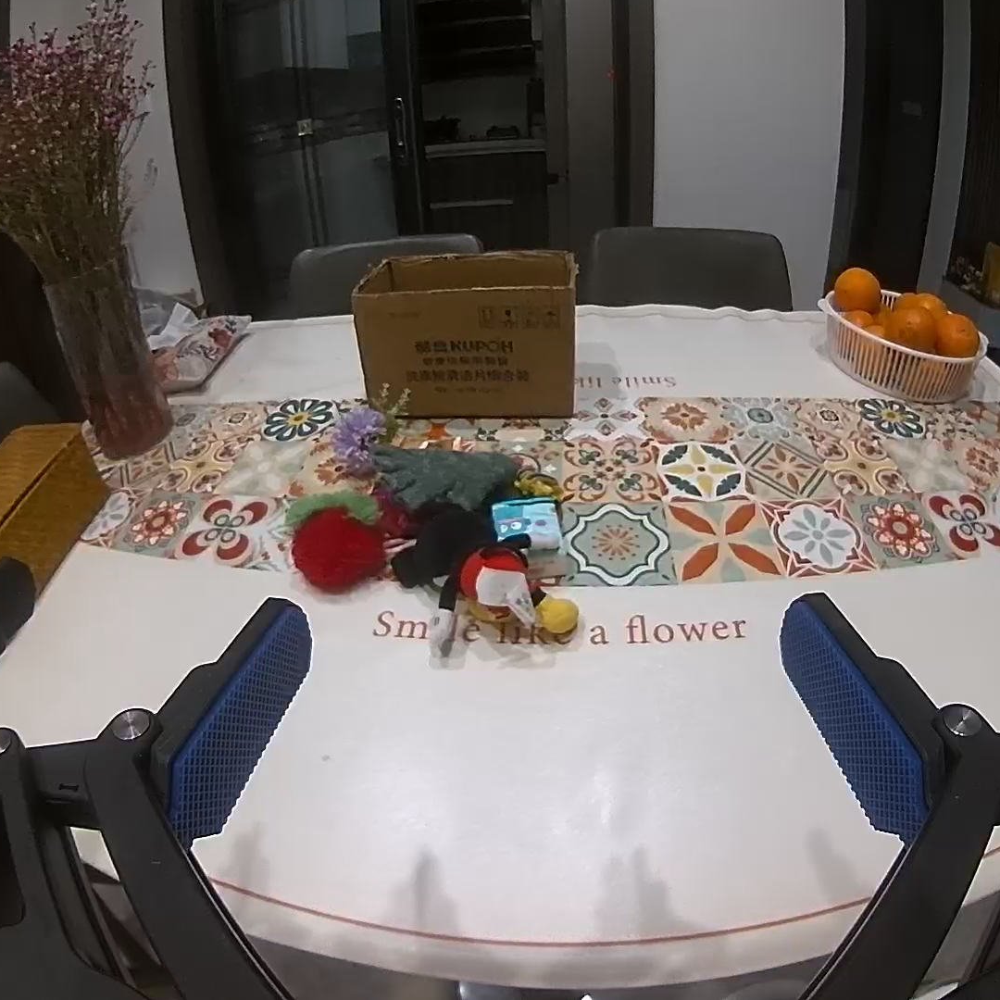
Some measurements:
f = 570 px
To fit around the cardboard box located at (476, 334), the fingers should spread 23cm.
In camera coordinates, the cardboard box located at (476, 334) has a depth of 58cm.
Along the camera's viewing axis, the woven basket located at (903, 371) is 63cm out.
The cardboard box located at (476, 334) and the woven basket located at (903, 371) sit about 54cm from each other.
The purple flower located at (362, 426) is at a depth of 54cm.
